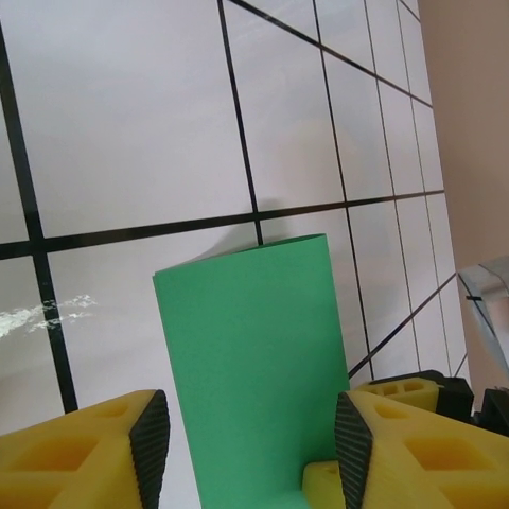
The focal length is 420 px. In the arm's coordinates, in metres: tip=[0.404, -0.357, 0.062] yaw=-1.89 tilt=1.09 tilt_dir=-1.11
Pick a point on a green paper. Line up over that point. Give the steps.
Green paper: at (251, 322)
Spot straight below the gripper: (114, 394)
Gap right in the picture ≈ 0.057 m
Gap up in the picture ≈ 0.023 m
Picture right, in the arm's axes = (cos(yaw), sin(yaw)) = (cos(-1.89), sin(-1.89)) = (-0.314, -0.949)
Picture up, in the arm's axes = (-sin(yaw), cos(yaw)) = (0.949, -0.314)
Move = gap right * picture right + gap up * picture up = 0.057 * (-0.314, -0.949) + 0.023 * (0.949, -0.314) = (0.004, -0.061) m
New position = tip + move = (0.404, -0.357) + (0.004, -0.061) = (0.408, -0.418) m
Distance to move = sqrt(0.004^2 + (-0.061)^2) = 0.061 m
Lined up before moving (within 0.02 m)? 0.061 >= 0.02, so no
